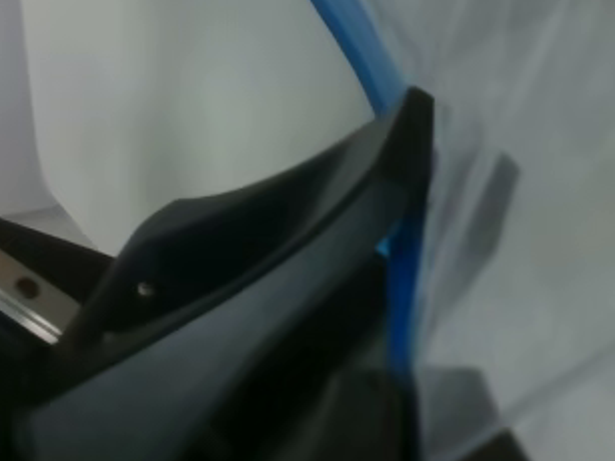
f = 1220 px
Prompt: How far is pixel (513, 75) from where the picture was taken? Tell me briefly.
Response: Depth: 33.9 centimetres.

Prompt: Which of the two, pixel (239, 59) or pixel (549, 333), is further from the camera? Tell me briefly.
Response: Pixel (239, 59).

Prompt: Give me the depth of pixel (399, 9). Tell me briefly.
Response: It's roughly 38.4 centimetres from the lens.

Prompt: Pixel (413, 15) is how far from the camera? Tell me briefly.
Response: Somewhere near 37.7 centimetres.

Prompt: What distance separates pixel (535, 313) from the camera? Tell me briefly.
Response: 35.7 centimetres or so.

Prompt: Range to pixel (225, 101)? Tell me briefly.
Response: Its depth is about 54.0 centimetres.

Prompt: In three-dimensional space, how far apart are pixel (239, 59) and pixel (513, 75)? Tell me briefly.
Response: I get 19.8 centimetres.

